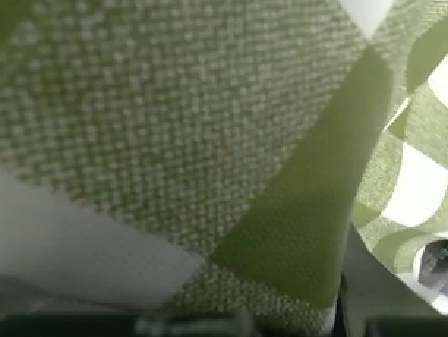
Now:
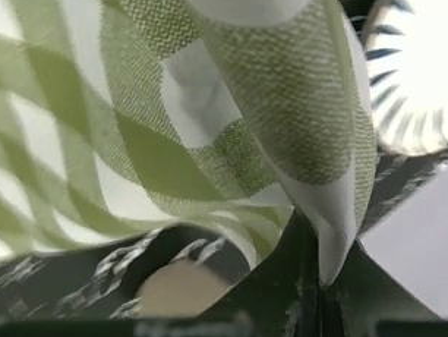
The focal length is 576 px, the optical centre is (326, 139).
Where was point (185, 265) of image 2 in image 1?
out of view
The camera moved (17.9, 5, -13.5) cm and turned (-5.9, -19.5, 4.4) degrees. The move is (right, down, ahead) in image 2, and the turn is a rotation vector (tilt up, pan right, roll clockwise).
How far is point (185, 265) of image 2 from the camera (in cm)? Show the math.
In image 1: out of view, so can't triangulate
Depth by eye ≈ 41.4 cm
